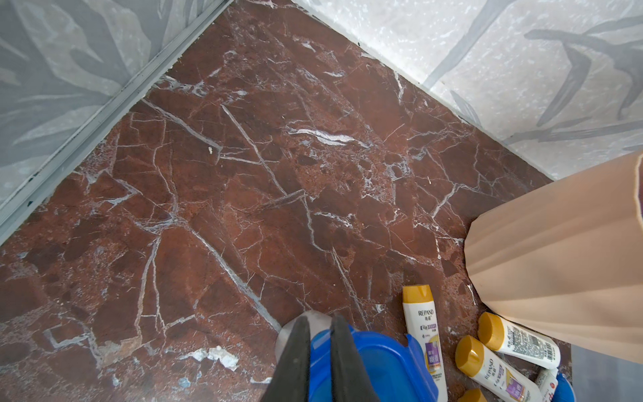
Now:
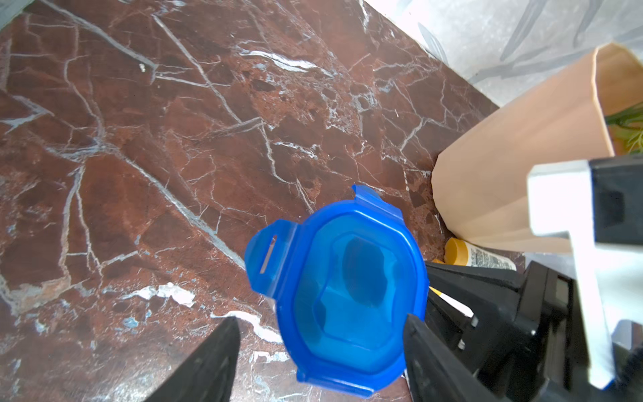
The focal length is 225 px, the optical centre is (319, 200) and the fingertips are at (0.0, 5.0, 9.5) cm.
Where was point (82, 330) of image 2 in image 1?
[147, 386]
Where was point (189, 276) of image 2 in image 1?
[235, 340]
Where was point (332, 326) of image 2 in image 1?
out of view
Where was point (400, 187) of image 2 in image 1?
[432, 255]
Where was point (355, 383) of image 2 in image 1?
out of view
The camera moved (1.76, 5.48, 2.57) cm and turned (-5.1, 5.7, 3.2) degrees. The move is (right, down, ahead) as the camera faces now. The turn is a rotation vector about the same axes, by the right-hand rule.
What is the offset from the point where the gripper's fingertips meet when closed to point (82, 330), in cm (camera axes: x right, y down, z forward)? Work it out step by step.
Same point in image 1: (147, 386)
Lens distortion: small
With the camera's turn undone = (147, 386) rotated by (5.1, -5.7, -3.2) degrees = (133, 377)
Disparity in x = 133 - 82 = 51 px
Pixels from centre = 133 - 319 = -186 px
Depth = (focal length × move right - pixels from centre × move ahead) / disparity = (225 × 1.76 - (-186) × 2.57) / 51 = (396 - (-478.02)) / 51 = 874.02 / 51 = 17.1 cm
Right of the camera ≈ -18.0 cm
Down from the camera ≈ 9.3 cm
From the fingertips = (right, down, depth) - fingertips = (-18.0, 9.3, 17.1) - (0.0, 5.0, 9.5) = (-18.0, 4.3, 7.6) cm
Between the fingers? no
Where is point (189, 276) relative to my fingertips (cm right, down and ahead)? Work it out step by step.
Same point in image 1: (235, 340)
Lens distortion: small, but non-square pixels can throw off triangulation
Estimated depth ≈ 21.1 cm
Right of the camera ≈ -12.2 cm
Down from the camera ≈ 6.7 cm
From the fingertips = (right, down, depth) - fingertips = (-12.2, 6.7, 21.1) - (0.0, 5.0, 9.5) = (-12.2, 1.7, 11.6) cm
Between the fingers? no
